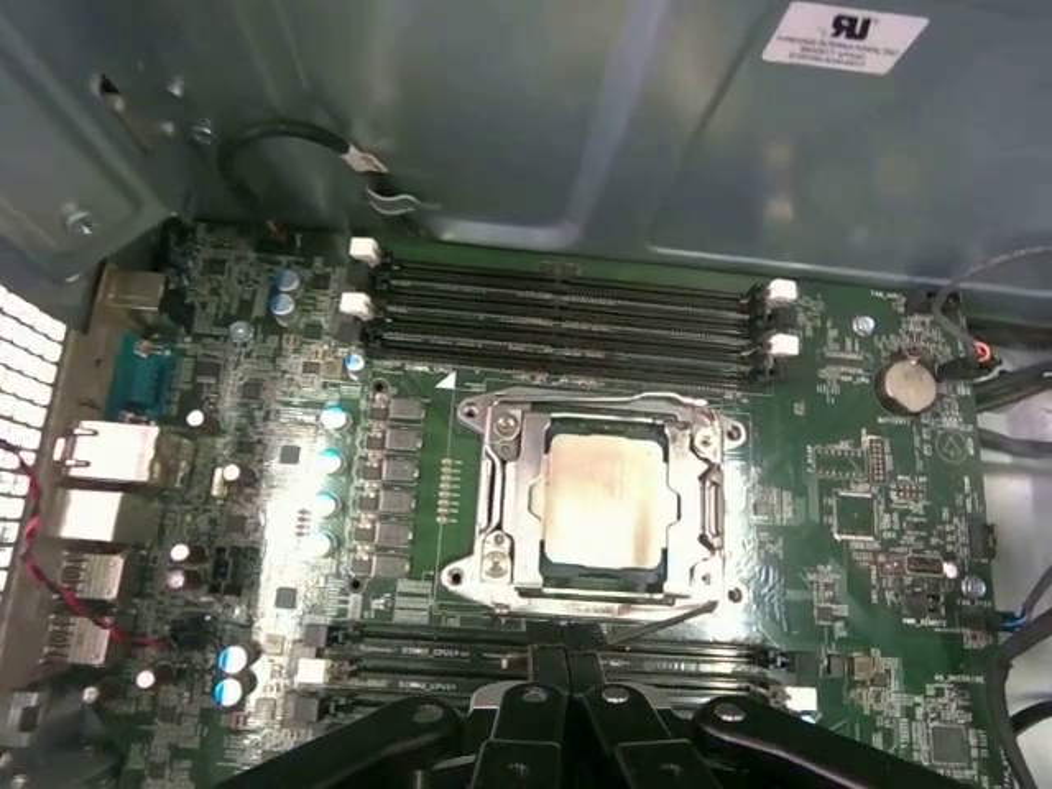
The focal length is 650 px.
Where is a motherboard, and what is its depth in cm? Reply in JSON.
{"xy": [447, 444], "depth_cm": 22.6}
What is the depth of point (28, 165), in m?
0.143
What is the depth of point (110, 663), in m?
0.190
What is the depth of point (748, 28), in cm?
14.3
